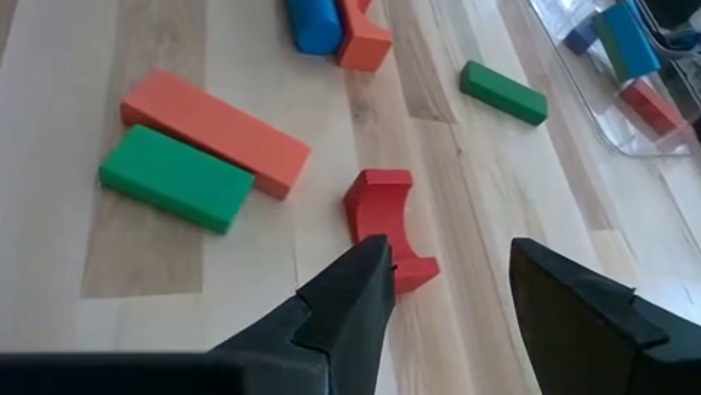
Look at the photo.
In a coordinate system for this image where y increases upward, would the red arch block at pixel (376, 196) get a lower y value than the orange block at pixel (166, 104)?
Yes
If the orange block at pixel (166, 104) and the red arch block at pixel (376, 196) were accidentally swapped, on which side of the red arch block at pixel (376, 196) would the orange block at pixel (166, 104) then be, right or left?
Right
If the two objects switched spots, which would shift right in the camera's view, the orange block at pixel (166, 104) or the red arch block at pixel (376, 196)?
The orange block
